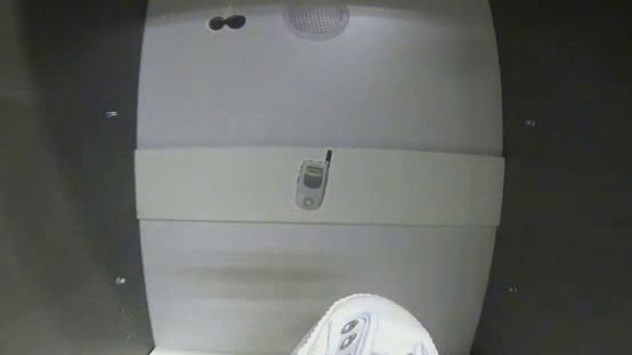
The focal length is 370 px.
How much is the distance from the round grille at (315,16) to the open shoe cabinet at (317,82)?
(A) 755mm
(B) 350mm
(C) 75mm
(D) 162mm
Answer:
(C)
Need the closer of pixel (66,199) and pixel (319,34) to the camera.
(A) pixel (66,199)
(B) pixel (319,34)
Answer:
(A)
which is nearer, pixel (549,54) or the open shoe cabinet at (317,82)
(A) the open shoe cabinet at (317,82)
(B) pixel (549,54)
Answer:
(B)
camera to the round grille at (315,16) distance pls
(A) 314mm
(B) 182mm
(C) 542mm
(D) 105mm
Answer:
(A)
which is deeper pixel (65,185) or pixel (326,265)
(A) pixel (65,185)
(B) pixel (326,265)
Answer:
(B)
How far is pixel (549,54) from pixel (319,34)?
(A) 372mm
(B) 716mm
(C) 101mm
(D) 193mm
Answer:
(D)
Estimate the distance between the camera and pixel (143,110).
(A) 498mm
(B) 206mm
(C) 132mm
(D) 320mm
Answer:
(D)
